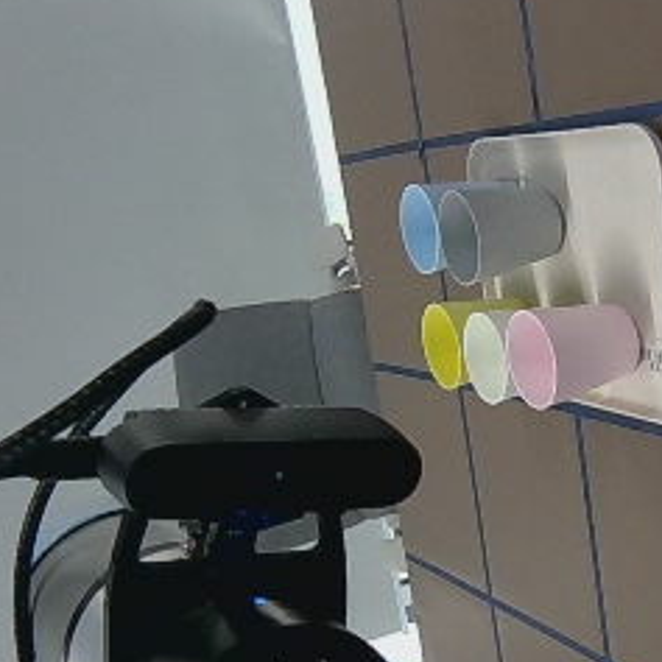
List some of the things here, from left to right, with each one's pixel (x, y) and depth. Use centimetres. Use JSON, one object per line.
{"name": "blue cup", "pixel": [434, 236], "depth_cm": 108.3}
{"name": "yellow cup", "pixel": [442, 325], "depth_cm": 113.7}
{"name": "gray cup", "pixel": [487, 230], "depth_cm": 103.1}
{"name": "pink cup", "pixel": [554, 353], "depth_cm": 95.8}

